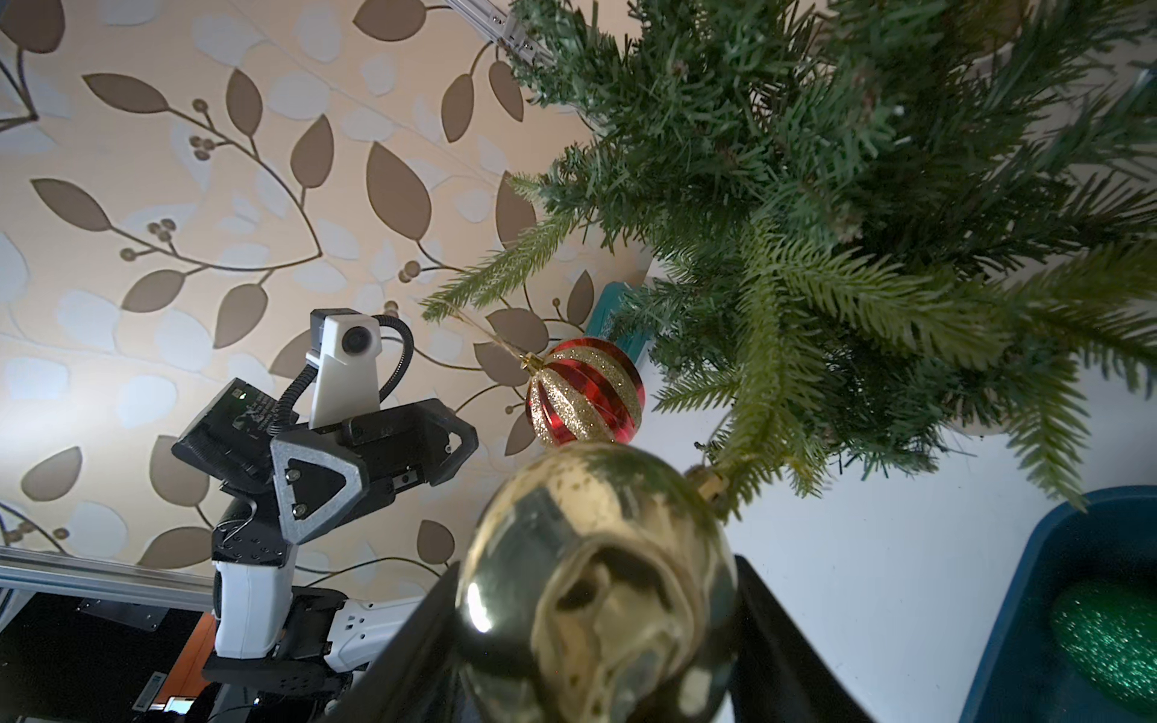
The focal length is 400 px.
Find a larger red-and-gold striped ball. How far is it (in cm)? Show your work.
Position in the image: (584, 400)
Endpoints: (528, 394), (643, 388)
Size in the image = sqrt((643 - 528)^2 + (394 - 388)^2) = 115 px
True size: about 7.1 cm
Depth = focal length * true size / size in the image = 400 * 7.1 / 115 = 24.7 cm
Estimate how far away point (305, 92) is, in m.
0.644
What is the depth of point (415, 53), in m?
0.696
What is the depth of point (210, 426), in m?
0.319
